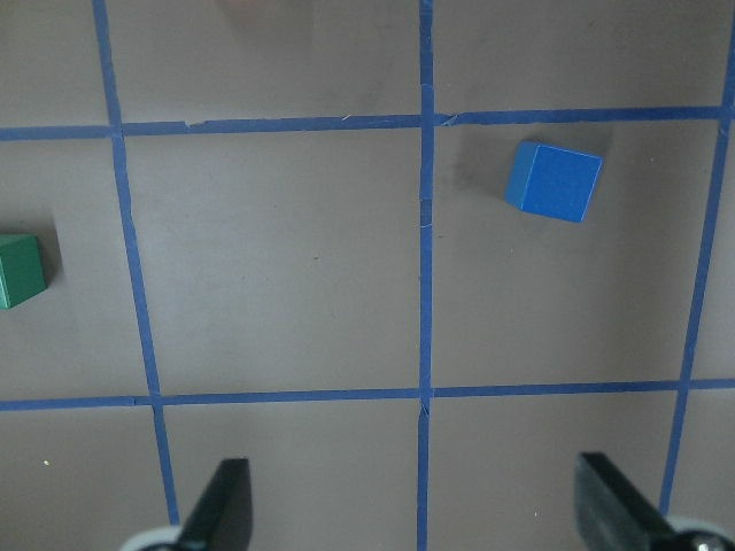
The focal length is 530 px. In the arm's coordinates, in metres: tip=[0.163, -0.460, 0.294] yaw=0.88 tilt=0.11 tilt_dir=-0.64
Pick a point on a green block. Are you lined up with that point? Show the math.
Green block: pixel (20, 270)
Where the gripper would land: (382, 266)
Gap right in the image ≈ -0.289 m
Gap up in the image ≈ 0.009 m
Image right, in the arm's axes = (cos(yaw), sin(yaw)) = (cos(0.88), sin(0.88)) = (0.637, 0.771)
Image up, in the arm's axes = (-sin(yaw), cos(yaw)) = (-0.771, 0.637)
Move = gap right × image right + gap up × image up = -0.289 × (0.637, 0.771) + 0.009 × (-0.771, 0.637) = (-0.191, -0.217) m
Goal = tip + move = (0.163, -0.460) + (-0.191, -0.217) = (-0.028, -0.677) m
Length of the move = √((-0.191)² + (-0.217)²) = 0.289 m
Lined up (within 0.02 m)? 0.289 ≥ 0.02, so no
